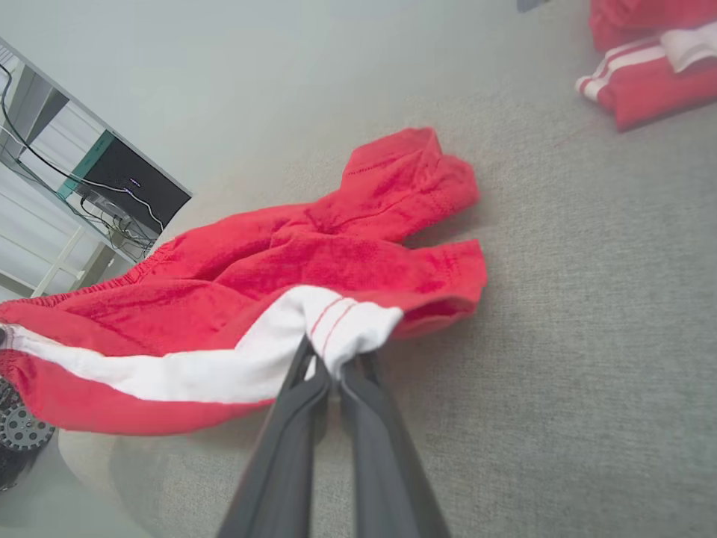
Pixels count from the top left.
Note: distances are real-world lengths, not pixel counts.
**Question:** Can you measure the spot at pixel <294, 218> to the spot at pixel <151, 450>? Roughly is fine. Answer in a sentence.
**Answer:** A string stretched from the spot at pixel <294, 218> to the spot at pixel <151, 450> would measure 0.23m.

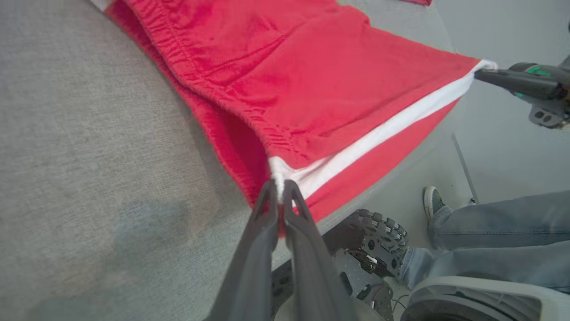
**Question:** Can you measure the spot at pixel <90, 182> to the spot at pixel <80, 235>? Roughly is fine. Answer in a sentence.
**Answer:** A string stretched from the spot at pixel <90, 182> to the spot at pixel <80, 235> would measure 0.03m.

